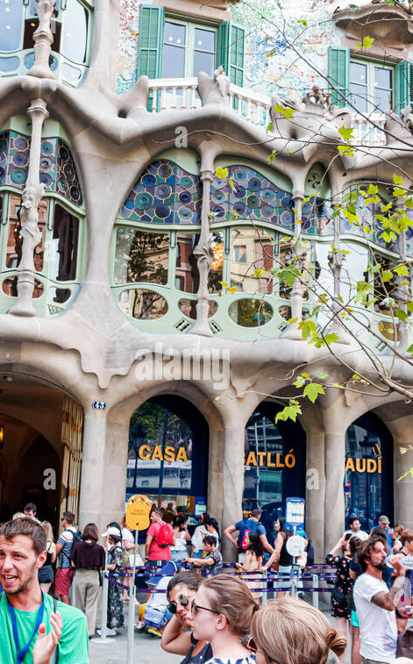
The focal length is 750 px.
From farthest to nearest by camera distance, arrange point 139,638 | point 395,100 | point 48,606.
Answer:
1. point 395,100
2. point 139,638
3. point 48,606

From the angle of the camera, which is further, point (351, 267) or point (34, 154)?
point (351, 267)

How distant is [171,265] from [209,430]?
146 inches

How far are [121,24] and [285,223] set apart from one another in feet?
19.1

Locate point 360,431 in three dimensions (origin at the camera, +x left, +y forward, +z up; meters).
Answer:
(-3.82, 18.57, -2.50)

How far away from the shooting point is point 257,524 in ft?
47.2

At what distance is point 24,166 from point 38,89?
1.44 metres

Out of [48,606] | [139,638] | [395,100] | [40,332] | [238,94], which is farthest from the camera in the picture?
[395,100]

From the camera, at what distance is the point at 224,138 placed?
1636 cm

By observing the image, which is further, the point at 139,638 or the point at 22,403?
the point at 22,403

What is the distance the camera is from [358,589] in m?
6.63

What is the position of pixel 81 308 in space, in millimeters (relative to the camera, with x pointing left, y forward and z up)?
(2512, 15041, 454)

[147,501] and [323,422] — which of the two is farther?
[323,422]

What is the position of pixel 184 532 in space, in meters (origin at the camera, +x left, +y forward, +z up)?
(0.41, 13.69, -3.75)

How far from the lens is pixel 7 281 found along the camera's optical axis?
1444 centimetres

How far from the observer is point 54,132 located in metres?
15.3

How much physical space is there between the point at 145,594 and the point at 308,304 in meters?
6.93

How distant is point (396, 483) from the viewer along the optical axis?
59.5 feet

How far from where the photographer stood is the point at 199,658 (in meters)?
3.44

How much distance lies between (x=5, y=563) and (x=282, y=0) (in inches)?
727

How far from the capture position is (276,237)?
16.8 meters

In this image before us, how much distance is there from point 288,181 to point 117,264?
4.24m

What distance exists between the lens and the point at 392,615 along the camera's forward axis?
21.5ft
